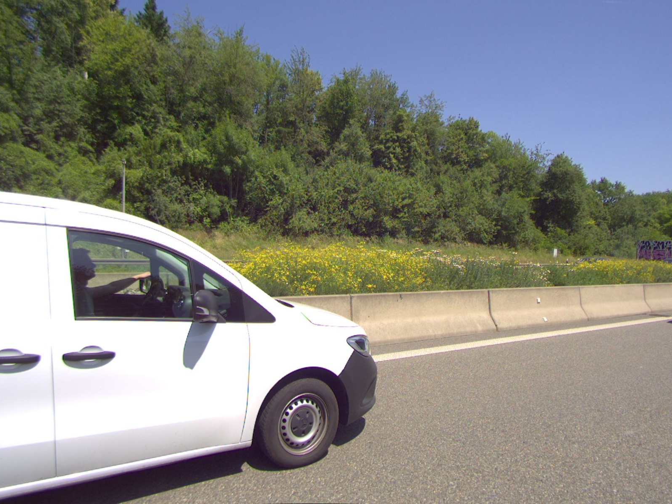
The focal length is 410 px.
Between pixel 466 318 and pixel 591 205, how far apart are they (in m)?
87.6

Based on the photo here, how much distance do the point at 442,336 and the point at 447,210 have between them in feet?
143

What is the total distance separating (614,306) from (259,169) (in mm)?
28647

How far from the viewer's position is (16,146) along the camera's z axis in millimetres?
27145

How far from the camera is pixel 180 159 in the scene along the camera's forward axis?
32099mm

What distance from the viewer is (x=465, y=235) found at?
4936cm

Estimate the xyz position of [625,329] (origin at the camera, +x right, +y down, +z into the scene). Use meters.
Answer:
(6.11, 1.57, 9.05)

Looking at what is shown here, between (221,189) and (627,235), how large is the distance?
3077 inches

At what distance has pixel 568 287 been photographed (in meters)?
10.6

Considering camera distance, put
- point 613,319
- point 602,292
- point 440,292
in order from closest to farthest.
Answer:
point 440,292
point 613,319
point 602,292

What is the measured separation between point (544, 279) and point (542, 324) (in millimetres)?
3312

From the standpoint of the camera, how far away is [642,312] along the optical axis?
11764mm

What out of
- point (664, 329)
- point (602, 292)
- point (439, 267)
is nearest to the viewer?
point (439, 267)

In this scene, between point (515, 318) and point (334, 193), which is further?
point (334, 193)

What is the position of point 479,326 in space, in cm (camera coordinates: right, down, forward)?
(285, 143, 838)

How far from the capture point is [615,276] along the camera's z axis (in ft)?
42.7

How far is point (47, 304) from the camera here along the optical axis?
6.91 feet

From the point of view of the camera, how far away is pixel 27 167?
28.3 meters

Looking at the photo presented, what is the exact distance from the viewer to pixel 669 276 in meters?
15.1

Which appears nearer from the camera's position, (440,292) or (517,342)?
(517,342)

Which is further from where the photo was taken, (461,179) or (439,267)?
(461,179)

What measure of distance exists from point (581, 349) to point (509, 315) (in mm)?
2040

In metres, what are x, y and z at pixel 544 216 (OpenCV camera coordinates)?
(31.81, -5.22, 65.00)
